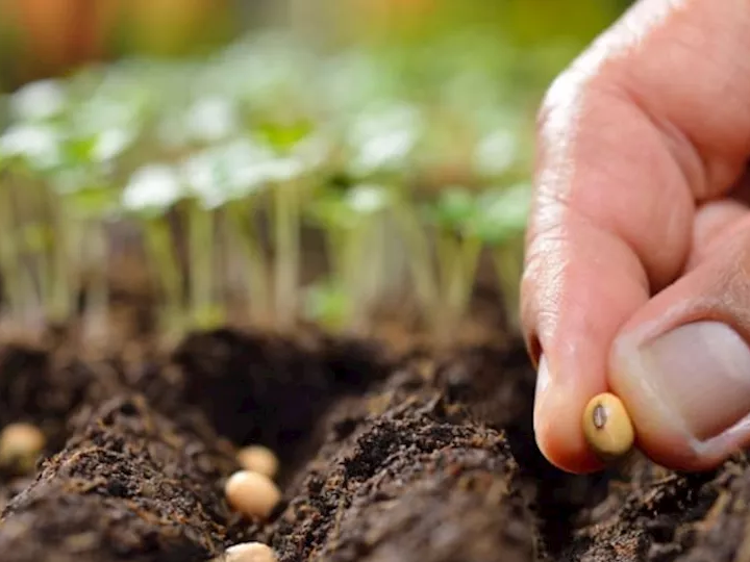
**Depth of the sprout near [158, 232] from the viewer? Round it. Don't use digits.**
seventeen inches

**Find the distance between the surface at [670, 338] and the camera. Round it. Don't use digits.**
eleven inches

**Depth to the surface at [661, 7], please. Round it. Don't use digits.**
fourteen inches

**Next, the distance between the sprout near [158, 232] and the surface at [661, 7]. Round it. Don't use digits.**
six inches

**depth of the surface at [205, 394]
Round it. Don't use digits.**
fourteen inches

